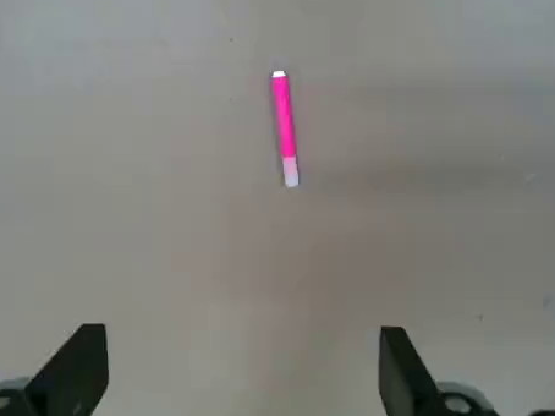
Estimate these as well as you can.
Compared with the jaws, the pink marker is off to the right.
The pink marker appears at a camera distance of 53.9 centimetres.
